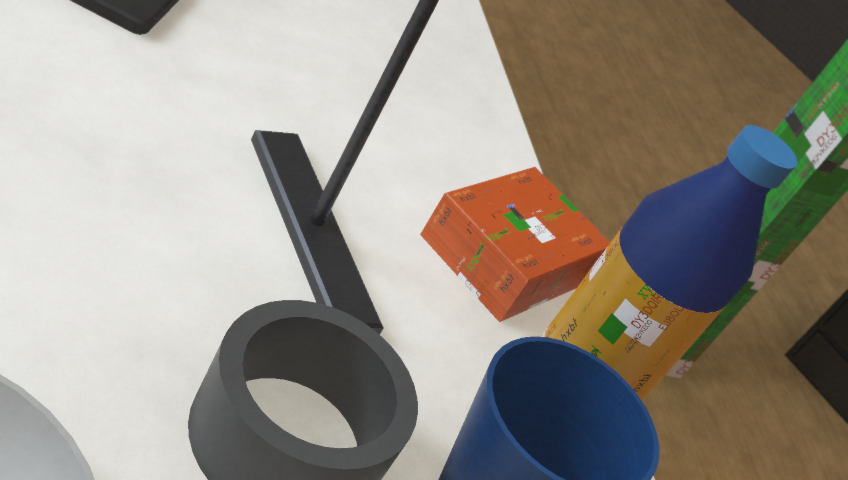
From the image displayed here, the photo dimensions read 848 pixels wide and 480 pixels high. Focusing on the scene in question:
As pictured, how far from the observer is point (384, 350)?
1.811ft

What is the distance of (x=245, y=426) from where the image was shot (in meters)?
0.485

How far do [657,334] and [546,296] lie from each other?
0.483ft

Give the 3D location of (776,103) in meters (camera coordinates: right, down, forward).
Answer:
(1.039, -0.402, 3.318)

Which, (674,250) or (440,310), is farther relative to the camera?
(440,310)

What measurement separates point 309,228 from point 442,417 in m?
0.135

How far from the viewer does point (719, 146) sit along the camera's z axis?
2.952 meters

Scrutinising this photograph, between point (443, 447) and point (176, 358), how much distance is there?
0.146 metres

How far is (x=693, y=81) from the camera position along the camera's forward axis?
3176 millimetres

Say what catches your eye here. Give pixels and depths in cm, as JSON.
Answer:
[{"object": "bottle", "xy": [675, 263], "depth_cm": 54.2}]

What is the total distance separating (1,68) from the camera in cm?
65.4

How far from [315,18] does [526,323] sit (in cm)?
30.2

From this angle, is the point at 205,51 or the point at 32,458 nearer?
the point at 32,458

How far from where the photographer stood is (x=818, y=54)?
3.537m

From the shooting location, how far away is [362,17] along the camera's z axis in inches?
34.51

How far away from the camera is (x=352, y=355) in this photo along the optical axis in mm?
558

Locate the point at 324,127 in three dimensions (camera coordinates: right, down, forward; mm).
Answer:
(-66, -75, 750)

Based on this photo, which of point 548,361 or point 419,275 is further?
point 419,275
